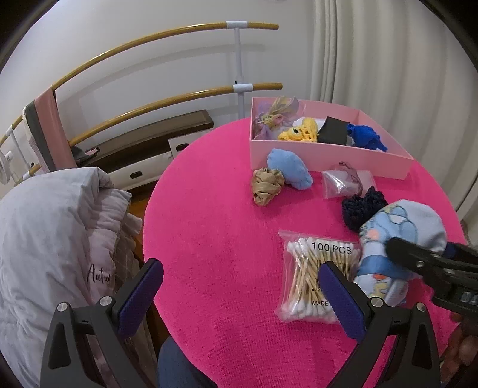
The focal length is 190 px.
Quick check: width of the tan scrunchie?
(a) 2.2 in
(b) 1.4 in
b

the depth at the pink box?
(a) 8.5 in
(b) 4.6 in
a

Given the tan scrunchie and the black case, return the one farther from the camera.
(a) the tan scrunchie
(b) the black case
b

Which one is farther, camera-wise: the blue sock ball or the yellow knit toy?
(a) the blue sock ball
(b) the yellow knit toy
b

